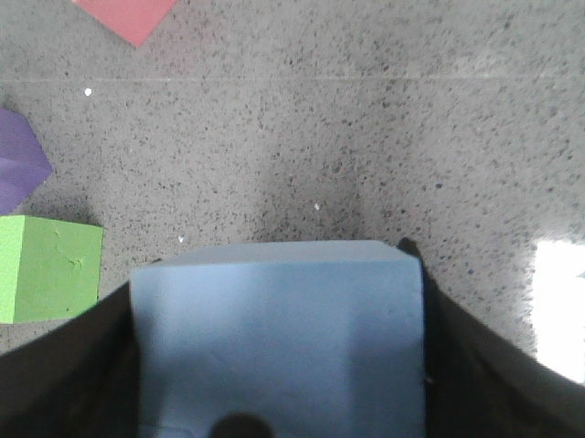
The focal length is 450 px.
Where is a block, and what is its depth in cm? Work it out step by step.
Location: (49, 257)
Endpoints: (51, 220), (51, 318)
Size in pixels = 318 - 220 = 98 px
Actual size ≈ 5.8 cm
Distance from the camera = focal length × actual size / size in pixels = 450 × 5.8 / 98 = 26.6 cm
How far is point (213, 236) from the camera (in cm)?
28.1
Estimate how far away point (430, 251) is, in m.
0.235
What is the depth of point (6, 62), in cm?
37.6
